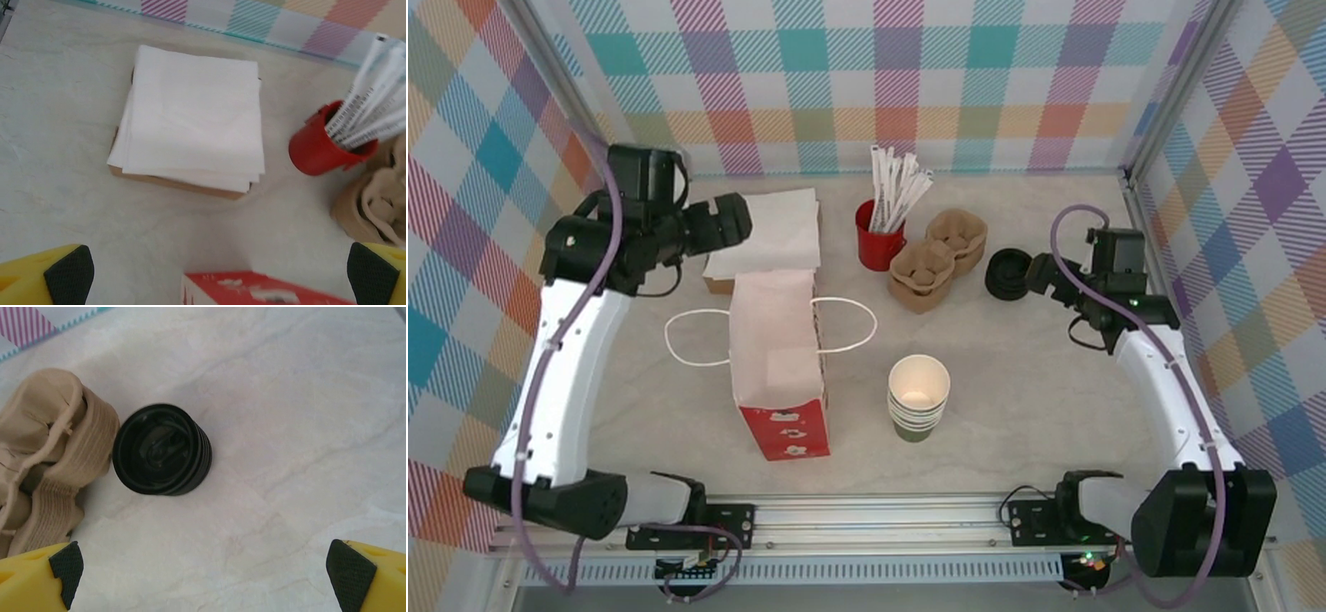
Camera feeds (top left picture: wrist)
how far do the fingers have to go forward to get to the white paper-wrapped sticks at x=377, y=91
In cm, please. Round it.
32 cm

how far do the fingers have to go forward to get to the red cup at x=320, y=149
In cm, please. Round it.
31 cm

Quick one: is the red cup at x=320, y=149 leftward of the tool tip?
no

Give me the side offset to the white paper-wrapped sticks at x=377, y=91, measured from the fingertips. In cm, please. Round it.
right by 23 cm

